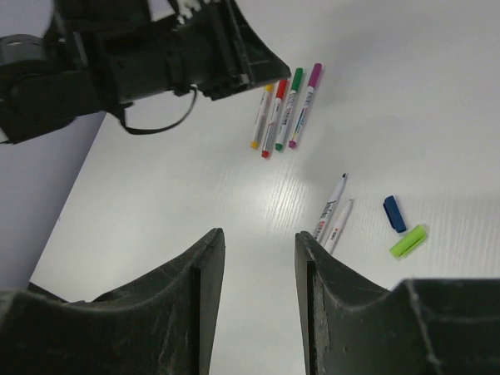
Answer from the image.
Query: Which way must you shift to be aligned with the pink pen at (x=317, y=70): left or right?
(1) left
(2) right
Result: 2
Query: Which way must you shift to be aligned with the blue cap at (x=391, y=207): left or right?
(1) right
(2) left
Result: 1
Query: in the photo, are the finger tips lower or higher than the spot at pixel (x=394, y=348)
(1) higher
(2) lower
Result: 1
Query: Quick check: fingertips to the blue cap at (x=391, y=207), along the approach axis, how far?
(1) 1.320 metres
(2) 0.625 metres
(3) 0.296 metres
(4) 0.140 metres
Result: 4
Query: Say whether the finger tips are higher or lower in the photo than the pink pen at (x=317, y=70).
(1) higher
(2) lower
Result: 2
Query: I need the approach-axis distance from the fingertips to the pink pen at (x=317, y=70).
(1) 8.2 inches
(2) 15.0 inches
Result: 2
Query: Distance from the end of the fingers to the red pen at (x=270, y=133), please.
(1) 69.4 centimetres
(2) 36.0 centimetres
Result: 2
